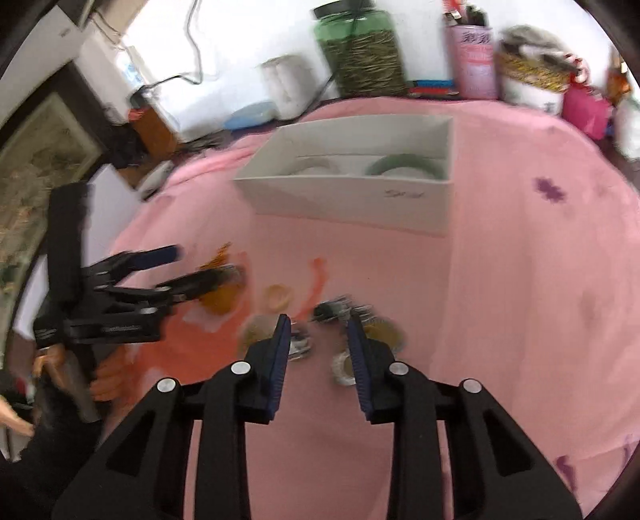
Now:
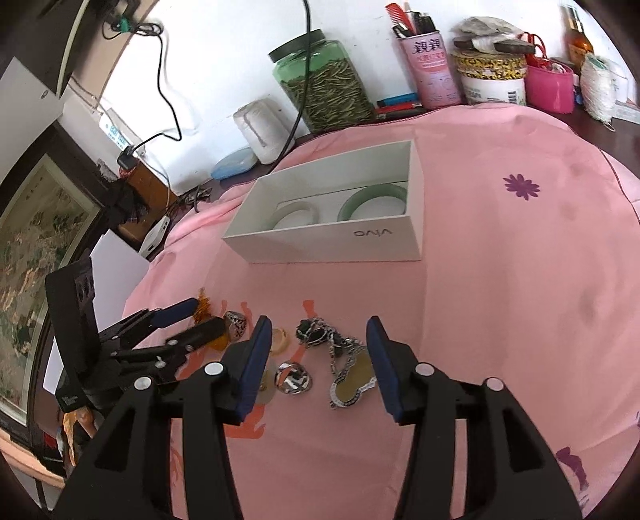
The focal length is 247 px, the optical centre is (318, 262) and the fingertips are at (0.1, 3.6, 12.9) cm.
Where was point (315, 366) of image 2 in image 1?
[320, 331]
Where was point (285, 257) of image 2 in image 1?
[297, 211]
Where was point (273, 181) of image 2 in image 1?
[295, 132]
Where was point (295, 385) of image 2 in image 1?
[296, 348]
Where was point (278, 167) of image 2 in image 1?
[303, 120]
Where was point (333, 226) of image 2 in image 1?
[359, 183]
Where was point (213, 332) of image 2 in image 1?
[209, 285]
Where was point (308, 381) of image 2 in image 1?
[311, 345]
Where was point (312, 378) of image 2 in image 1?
[316, 343]
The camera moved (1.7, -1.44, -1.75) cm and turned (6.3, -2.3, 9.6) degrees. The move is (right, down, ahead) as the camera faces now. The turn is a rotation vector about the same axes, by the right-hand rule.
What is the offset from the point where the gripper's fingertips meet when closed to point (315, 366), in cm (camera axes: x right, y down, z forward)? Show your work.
Same point in image 1: (320, 331)
Lens distortion: small
Without the rotation = (320, 331) rotated by (-6.3, 2.3, -9.6) degrees = (344, 359)
Disparity in x = 344 - 315 = 29 px
Pixels from centre = 344 - 318 = 26 px
Depth = (focal length * move right - pixels from centre * move ahead) / disparity = (247 * 1.7 - 26 * (-1.75)) / 29 = (419.9 - (-45.5)) / 29 = 465.4 / 29 = 16.0 cm
Right of the camera ~ -0.2 cm
Down from the camera ~ 7.3 cm
Offset = (right, down, depth) - fingertips = (-0.2, 7.3, 16.0) - (0.1, 3.6, 12.9) = (-0.3, 3.7, 3.1) cm
Would closing now pinch that exact spot? no
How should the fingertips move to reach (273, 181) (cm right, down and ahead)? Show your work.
Same point in image 1: (295, 132)
Lens distortion: too large to triangulate
Depth ~ 27.6 cm
Right of the camera ~ -5.3 cm
Down from the camera ~ -9.5 cm
Offset = (right, down, depth) - fingertips = (-5.3, -9.5, 27.6) - (0.1, 3.6, 12.9) = (-5.4, -13.1, 14.7) cm
Would closing now pinch that exact spot? no
